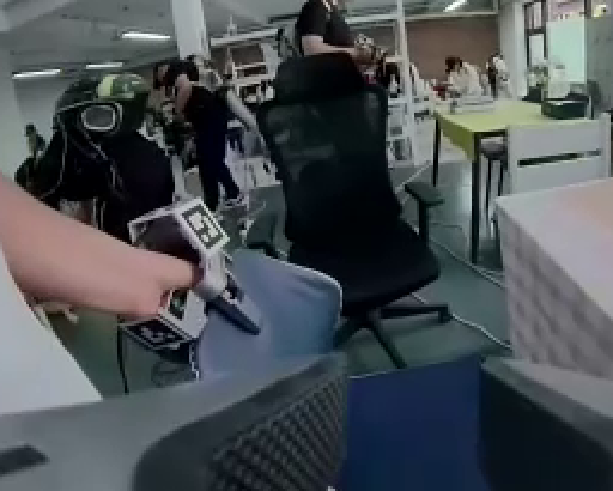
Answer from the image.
### Tell me if pixel (405, 415) is nearer to the camera than 34 cm. (yes/no)
no

### Find the distance between pixel (405, 415) and pixel (384, 401). (in centimetres) Tell me briefly.
Just about 5.7 cm.

### Compute the depth difference, pixel (252, 154) minus pixel (384, 401). (in centimetres) Tell me briefly.
Approximately 346.7 cm.

### In this picture, how far from the camera is pixel (113, 257)? (in centimetres) Tell me briefly.
Looks like 35.4 cm.

### Please report the distance between the lens and pixel (132, 29). (in centimetres) Answer in a sentence.
I'd estimate 519.4 cm.

### Is it pixel (417, 147) or pixel (554, 164) that's closer to the camera? Tell me briefly.
Should be pixel (554, 164).

### What distance is there between pixel (113, 257) and pixel (252, 154)? (in centimetres) Answer in a sentence.
I get 403.8 cm.

